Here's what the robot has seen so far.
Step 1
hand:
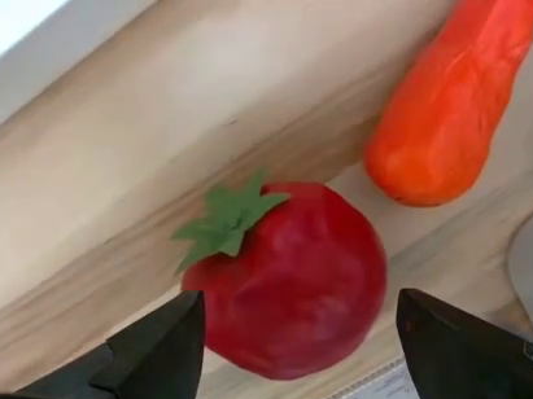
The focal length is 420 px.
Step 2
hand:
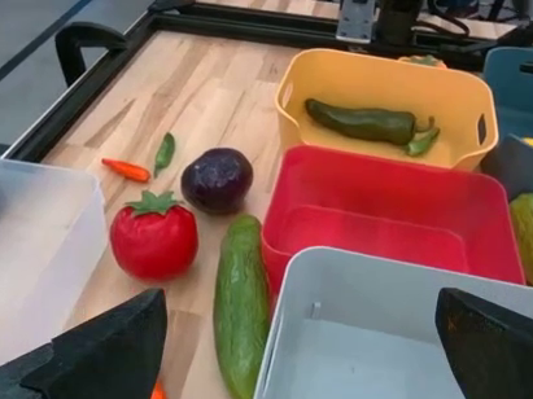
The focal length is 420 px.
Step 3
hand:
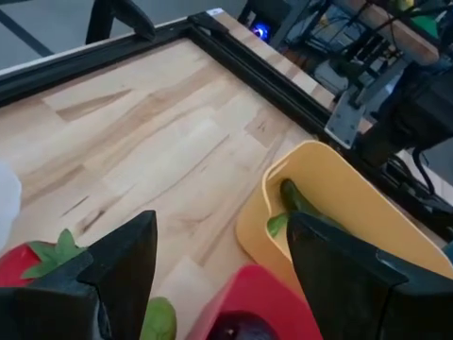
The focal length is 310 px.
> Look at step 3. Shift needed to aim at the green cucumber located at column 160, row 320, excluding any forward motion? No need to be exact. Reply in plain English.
Needs 0.03 m to the left and 0.11 m down to point at the green cucumber located at column 160, row 320.
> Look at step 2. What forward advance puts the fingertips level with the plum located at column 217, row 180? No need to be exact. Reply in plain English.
The plum located at column 217, row 180 is 0.26 m ahead.
